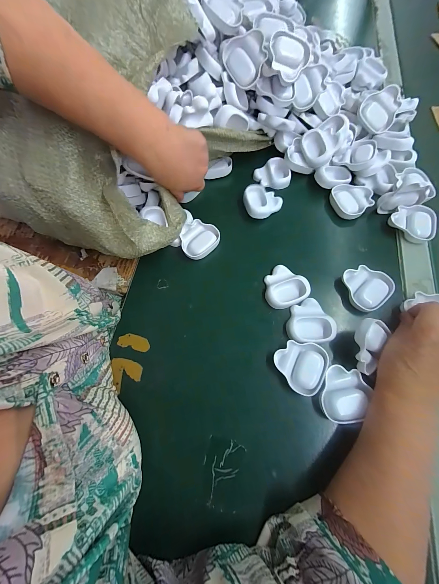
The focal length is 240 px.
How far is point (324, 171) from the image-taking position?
0.39m

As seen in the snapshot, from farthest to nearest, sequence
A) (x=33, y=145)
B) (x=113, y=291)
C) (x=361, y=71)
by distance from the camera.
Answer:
(x=361, y=71) → (x=113, y=291) → (x=33, y=145)

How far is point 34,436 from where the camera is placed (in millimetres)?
172

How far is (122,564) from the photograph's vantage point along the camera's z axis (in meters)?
0.18

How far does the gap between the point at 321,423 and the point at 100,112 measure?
410 millimetres

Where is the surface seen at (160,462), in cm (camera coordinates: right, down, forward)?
(-6.8, 19.8, 27.4)

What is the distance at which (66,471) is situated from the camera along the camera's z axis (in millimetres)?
164

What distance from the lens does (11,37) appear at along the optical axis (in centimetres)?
18.3

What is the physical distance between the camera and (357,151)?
1.277 feet

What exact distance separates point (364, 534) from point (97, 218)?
425mm

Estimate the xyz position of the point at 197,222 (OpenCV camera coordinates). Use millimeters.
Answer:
(-36, -113, 383)

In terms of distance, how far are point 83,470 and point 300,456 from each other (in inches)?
8.66

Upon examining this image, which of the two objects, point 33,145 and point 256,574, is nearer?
point 256,574

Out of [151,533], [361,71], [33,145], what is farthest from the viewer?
[361,71]

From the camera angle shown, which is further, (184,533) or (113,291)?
(113,291)

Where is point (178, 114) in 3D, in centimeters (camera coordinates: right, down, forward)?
(-5.8, -25.3, 33.4)

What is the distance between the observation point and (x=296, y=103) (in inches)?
15.44

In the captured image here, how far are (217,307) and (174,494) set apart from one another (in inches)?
8.92

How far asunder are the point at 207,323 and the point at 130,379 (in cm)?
12.6

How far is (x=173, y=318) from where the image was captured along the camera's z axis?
34.5cm

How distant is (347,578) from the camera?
181 mm

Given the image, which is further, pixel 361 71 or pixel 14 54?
pixel 361 71

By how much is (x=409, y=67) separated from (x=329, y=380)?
821mm
